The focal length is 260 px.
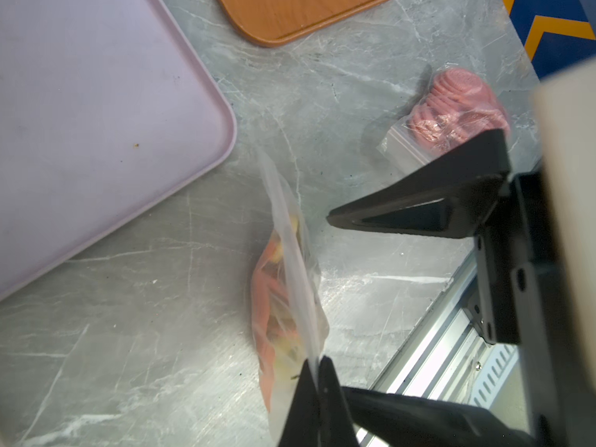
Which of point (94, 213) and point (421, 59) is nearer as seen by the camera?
point (94, 213)

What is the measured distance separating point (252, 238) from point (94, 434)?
162 mm

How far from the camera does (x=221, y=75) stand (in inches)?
9.22

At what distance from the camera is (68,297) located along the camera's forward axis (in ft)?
0.630

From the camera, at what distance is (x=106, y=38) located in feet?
0.680

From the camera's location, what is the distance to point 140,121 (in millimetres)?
210

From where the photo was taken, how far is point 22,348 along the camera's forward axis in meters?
0.183

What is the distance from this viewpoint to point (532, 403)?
75 mm

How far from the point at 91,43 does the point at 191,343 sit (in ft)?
0.725

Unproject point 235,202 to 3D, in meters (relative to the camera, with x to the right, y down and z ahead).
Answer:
(-0.053, -0.017, 0.230)

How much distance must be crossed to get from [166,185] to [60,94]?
86mm

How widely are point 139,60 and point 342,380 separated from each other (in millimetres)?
307

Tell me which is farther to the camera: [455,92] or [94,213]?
[455,92]

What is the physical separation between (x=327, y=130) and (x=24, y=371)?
11.02 inches

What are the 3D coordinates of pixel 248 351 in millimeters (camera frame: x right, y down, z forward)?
(-40, 100, 224)

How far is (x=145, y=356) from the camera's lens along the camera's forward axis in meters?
0.203

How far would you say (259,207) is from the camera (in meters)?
0.236

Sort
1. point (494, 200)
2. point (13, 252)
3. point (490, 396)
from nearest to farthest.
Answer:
1. point (494, 200)
2. point (13, 252)
3. point (490, 396)

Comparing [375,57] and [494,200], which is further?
[375,57]

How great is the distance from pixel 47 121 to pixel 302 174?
184 millimetres

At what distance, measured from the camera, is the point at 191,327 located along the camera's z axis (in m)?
0.213

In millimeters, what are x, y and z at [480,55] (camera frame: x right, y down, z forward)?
(254, -218, 344)

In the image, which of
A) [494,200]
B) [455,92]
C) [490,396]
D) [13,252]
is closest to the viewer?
[494,200]
